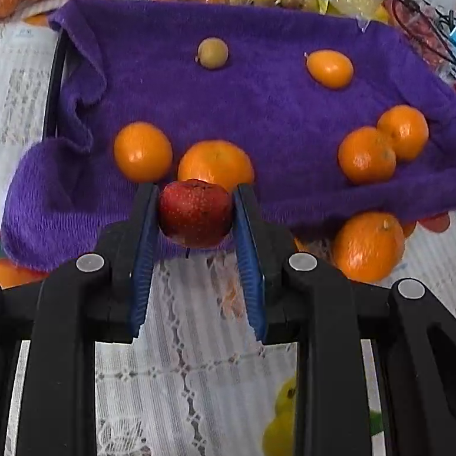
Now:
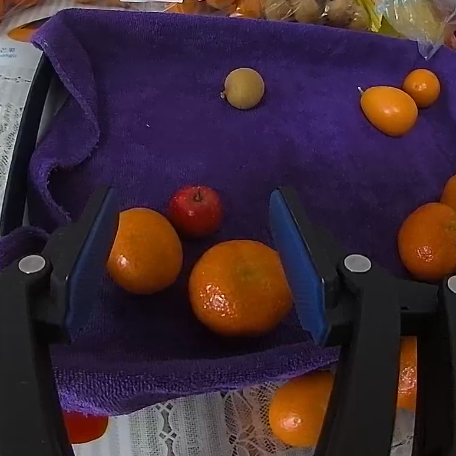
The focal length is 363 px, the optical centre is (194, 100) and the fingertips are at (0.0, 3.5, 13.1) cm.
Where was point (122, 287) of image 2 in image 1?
[128, 177]
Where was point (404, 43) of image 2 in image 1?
[346, 21]
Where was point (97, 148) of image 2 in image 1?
[105, 94]
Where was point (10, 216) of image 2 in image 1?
[49, 129]
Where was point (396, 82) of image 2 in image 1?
[336, 49]
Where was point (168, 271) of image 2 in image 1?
[162, 165]
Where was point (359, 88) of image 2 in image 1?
[305, 53]
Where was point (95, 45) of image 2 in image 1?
[98, 24]
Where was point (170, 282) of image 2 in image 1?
[164, 173]
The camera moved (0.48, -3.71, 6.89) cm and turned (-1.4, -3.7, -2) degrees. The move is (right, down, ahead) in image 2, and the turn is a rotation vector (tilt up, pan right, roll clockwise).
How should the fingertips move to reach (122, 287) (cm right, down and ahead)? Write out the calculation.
In image 1: (128, 177)
Lens distortion: too large to triangulate
Estimated depth ~ 12.8 cm
Right of the camera ~ -2.9 cm
Down from the camera ~ 7.4 cm
From the fingertips = (right, down, depth) - fingertips = (-2.9, 7.4, 12.8) - (0.0, 3.5, 13.1) = (-2.9, 3.9, -0.3) cm
Between the fingers? no
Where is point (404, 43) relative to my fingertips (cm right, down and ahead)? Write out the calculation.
In image 1: (346, 21)
Lens distortion: large, but it has little effect on this depth
Without the rotation = (346, 21) rotated by (1.4, 3.7, 2) degrees = (378, 15)
Disparity in y = 15 - 43 = -28 px
Pixels from centre = 15 - 100 = -85 px
Depth = (focal length * move down - pixels from centre * move ahead) / disparity = (363 * (-3.71) - (-85) * 6.89) / (-28) = (-1346.73 - (-585.65)) / (-28) = -761.08 / (-28) = 27.2 cm
Right of the camera ~ 18.0 cm
Down from the camera ~ -5.0 cm
From the fingertips = (right, down, depth) - fingertips = (18.0, -5.0, 27.2) - (0.0, 3.5, 13.1) = (18.0, -8.5, 14.1) cm
Between the fingers? no
